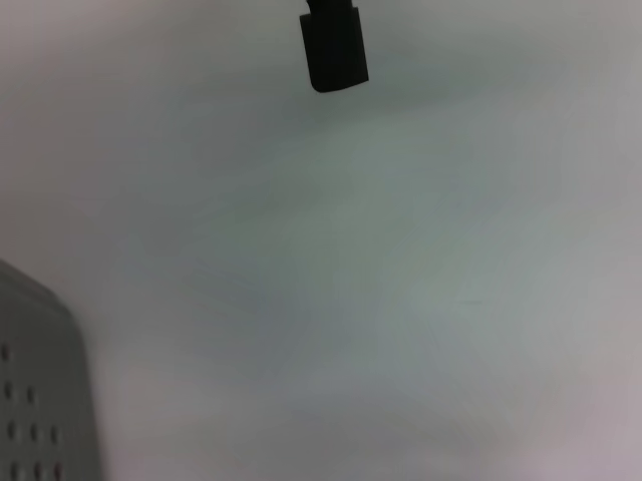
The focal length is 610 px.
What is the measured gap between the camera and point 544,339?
0.648ft

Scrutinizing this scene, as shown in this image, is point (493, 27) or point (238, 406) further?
point (493, 27)

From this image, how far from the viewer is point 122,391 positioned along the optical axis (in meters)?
0.213

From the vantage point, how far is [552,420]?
189 millimetres

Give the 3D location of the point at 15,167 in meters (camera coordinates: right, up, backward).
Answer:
(-0.122, 0.031, -0.251)

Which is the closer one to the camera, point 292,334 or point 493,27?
point 292,334

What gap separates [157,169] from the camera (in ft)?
0.793

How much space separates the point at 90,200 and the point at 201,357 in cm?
8.0

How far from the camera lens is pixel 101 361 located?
0.218 metres

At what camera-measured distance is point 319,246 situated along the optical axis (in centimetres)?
22.1

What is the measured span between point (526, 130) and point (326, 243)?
0.084 meters

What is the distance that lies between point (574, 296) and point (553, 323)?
0.012 m

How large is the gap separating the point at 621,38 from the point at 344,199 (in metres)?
0.121

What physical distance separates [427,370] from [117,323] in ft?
0.364

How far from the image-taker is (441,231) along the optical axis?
0.215 meters

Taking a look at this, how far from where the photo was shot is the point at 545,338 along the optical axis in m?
0.198

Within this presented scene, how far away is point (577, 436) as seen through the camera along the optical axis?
7.35 inches

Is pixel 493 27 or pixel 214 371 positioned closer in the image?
pixel 214 371

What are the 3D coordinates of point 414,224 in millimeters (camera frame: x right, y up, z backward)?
(36, 7, -218)

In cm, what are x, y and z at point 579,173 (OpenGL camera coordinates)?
(9.2, 2.4, -21.5)

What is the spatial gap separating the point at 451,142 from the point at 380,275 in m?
0.058
